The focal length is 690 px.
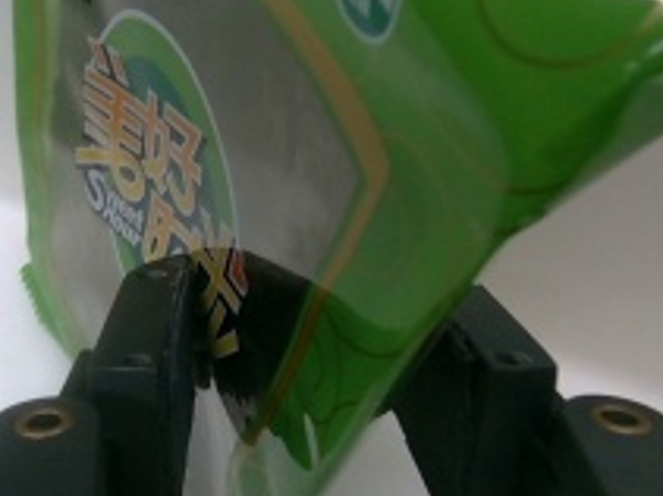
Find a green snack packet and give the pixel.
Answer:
(296,105)

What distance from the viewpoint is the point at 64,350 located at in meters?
0.168

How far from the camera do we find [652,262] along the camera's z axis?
14.0 centimetres

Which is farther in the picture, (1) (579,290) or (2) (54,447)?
(1) (579,290)

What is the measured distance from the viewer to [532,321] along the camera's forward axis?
16.3cm

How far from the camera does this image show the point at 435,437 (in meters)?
0.085

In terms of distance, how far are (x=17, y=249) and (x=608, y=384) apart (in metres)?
0.160

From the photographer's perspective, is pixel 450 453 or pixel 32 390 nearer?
pixel 450 453

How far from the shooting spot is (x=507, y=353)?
79 mm

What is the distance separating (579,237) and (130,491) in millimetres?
104

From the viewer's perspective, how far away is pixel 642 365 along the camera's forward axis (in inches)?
6.38

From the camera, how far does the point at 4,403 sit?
0.536 ft

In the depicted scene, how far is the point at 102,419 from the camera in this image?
6.7 cm

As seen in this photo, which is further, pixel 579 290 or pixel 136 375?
pixel 579 290

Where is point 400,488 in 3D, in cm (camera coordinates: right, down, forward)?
(1.5, 5.4, 15.4)

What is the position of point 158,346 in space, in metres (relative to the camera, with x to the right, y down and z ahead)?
(-0.019, 0.011, 0.072)
